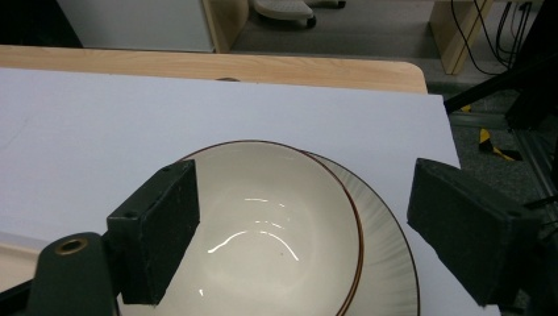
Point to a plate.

387,263

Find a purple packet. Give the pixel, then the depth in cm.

The camera can't see the purple packet from here.

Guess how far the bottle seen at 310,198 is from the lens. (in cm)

This photo doesn't show any bottle.

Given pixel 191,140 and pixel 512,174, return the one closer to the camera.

That's pixel 191,140.

